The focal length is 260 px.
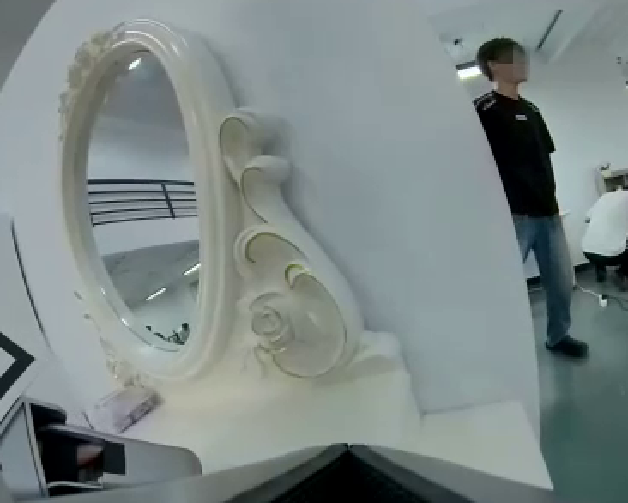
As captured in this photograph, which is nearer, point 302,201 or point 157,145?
point 302,201

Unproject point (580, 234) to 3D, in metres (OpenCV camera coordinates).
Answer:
(2.729, -0.364, 1.936)

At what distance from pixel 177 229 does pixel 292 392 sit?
4942 mm

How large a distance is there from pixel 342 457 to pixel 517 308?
9.73 inches

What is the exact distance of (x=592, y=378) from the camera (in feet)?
2.695

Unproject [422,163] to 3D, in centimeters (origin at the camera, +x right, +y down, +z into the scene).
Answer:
(10.7, -9.3, 25.2)

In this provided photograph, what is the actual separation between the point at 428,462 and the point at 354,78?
337mm

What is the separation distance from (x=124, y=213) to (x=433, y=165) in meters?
4.909

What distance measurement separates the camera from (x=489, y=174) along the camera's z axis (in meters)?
0.225

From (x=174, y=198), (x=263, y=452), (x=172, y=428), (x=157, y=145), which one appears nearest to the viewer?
(x=263, y=452)

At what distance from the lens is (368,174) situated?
275 mm

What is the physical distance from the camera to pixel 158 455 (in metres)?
0.115

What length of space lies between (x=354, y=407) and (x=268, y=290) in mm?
156

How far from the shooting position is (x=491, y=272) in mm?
228

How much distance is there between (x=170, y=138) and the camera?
4.242 meters

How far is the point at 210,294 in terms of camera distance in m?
0.317

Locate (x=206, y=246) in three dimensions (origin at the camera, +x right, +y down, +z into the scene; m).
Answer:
(-0.127, -0.009, 0.309)

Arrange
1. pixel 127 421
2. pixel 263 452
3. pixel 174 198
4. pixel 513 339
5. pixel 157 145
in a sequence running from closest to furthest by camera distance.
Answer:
pixel 263 452 → pixel 513 339 → pixel 127 421 → pixel 157 145 → pixel 174 198

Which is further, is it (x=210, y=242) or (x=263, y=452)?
(x=210, y=242)

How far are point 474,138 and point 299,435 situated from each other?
0.335m

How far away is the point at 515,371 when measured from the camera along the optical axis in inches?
8.52

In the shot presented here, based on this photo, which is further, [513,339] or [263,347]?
[263,347]

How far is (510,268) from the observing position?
220 mm
